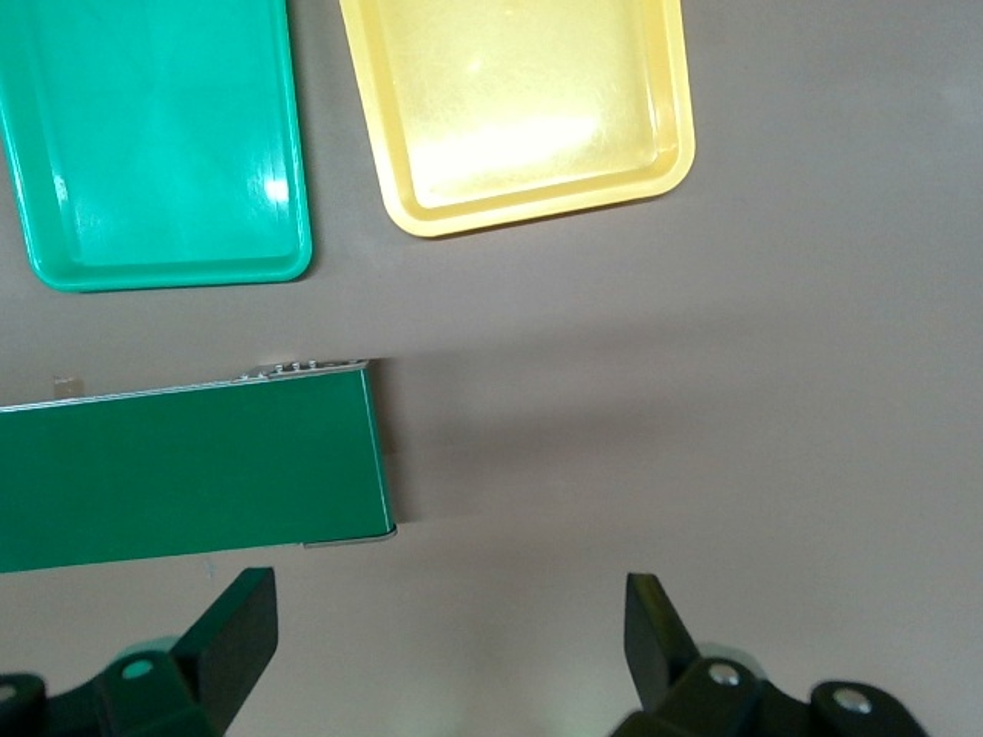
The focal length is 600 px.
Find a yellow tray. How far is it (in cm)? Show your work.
Position in the image: (513, 109)
Endpoints: (366, 121), (689, 86)
Size in pixels = sqrt((689 - 366)^2 + (121 - 86)^2) = 325 px
Actual size: about 26.7 cm
Distance = focal length * actual size / size in pixels = 600 * 26.7 / 325 = 49.3 cm
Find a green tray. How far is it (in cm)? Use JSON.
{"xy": [155, 138], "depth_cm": 52.0}
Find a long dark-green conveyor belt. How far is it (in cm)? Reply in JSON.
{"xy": [185, 478], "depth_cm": 51.1}
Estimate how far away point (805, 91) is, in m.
0.50
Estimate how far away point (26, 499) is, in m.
0.52
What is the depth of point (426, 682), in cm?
63.4
